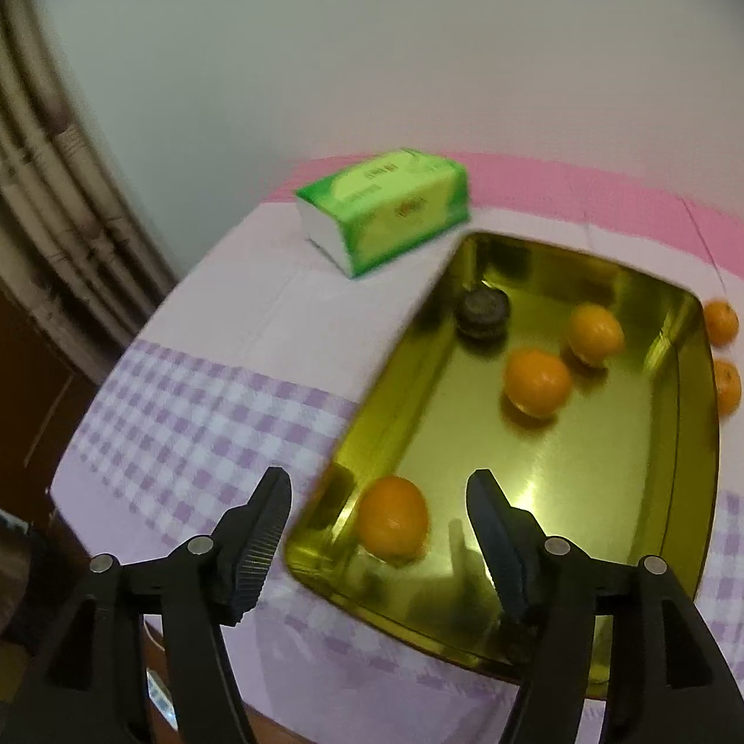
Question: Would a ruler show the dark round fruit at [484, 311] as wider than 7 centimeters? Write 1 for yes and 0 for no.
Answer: 0

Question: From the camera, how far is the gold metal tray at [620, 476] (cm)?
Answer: Approximately 16.1 centimeters.

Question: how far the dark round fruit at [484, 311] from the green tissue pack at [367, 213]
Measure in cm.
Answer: ~11.8 centimeters

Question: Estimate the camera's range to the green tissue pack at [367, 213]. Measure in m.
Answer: Roughly 0.254 meters from the viewpoint.

